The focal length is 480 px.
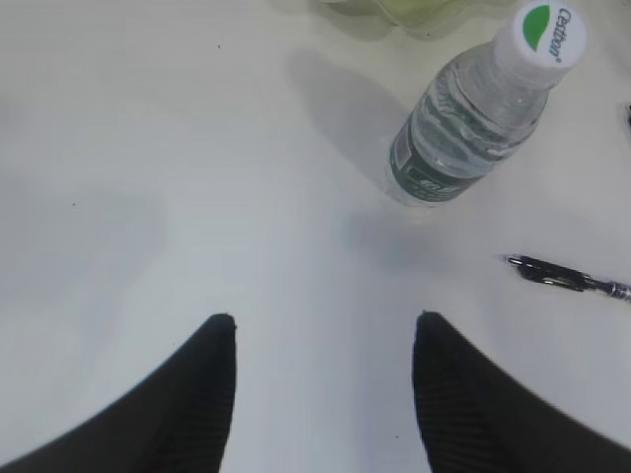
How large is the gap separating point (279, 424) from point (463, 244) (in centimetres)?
17.5

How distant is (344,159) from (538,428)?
29.4cm

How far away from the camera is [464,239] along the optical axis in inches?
13.78

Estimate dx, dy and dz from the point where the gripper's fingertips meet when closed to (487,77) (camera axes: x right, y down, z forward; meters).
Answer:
(0.073, -0.095, 0.094)

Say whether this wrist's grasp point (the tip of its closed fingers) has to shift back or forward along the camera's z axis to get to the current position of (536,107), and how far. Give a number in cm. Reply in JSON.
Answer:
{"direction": "forward", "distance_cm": 10.3}

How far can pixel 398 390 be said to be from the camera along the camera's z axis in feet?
1.052

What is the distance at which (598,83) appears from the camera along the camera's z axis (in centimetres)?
39.3

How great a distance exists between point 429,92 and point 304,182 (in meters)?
0.119

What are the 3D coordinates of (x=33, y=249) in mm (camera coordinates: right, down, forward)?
(-184, 19, 318)

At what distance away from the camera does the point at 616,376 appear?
33.9 centimetres

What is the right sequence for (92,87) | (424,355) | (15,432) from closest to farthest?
(424,355) → (15,432) → (92,87)

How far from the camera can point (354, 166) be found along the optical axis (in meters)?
0.355

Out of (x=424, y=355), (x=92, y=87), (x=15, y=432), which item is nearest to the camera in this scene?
(x=424, y=355)

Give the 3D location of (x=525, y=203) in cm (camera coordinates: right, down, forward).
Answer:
(15.5, -1.3, 36.2)

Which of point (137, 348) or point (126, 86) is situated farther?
point (126, 86)

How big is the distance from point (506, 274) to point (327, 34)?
0.734 ft

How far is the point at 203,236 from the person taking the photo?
0.331 m

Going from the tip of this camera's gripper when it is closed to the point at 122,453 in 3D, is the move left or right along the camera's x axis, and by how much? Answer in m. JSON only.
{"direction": "left", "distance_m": 0.028}

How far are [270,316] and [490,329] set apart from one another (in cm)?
15.2

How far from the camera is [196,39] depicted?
1.196 feet

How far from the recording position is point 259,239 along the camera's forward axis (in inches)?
13.18

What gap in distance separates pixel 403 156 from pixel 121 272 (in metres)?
0.197

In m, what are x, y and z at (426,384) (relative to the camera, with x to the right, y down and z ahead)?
(0.024, 0.036, 0.107)

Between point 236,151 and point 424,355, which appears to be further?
point 236,151

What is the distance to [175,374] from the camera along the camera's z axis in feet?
0.290

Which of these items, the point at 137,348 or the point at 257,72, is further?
the point at 257,72

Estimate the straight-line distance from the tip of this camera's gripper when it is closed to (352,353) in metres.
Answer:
0.212
